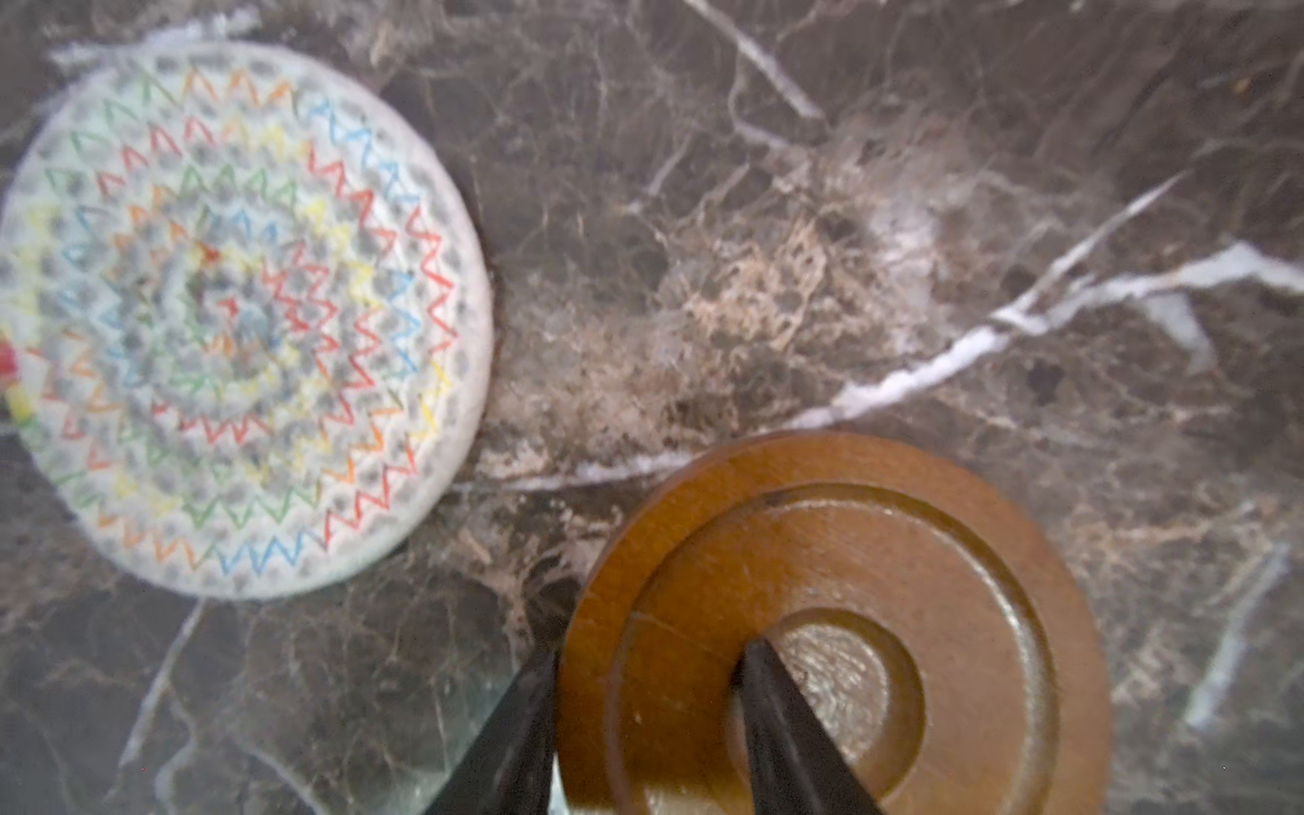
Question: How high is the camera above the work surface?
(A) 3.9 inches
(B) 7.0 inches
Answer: A

